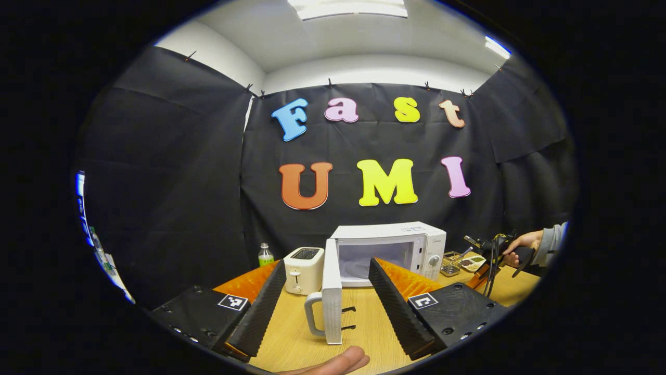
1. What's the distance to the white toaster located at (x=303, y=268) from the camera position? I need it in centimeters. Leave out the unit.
46.1
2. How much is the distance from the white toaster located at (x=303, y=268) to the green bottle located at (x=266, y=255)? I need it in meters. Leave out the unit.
0.164
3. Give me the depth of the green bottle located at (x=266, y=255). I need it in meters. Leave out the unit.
0.532
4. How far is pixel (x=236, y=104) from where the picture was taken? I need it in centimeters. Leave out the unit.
90.1
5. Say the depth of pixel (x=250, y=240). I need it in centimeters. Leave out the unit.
92.8
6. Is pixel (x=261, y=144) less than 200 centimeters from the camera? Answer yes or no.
yes
